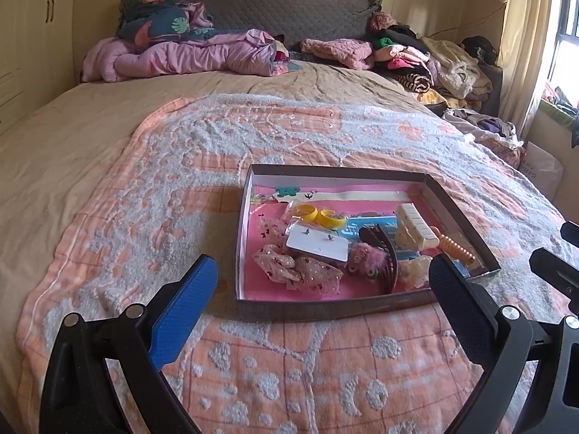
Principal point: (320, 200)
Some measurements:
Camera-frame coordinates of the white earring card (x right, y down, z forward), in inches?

(-0.1, 2.5, 10.3)

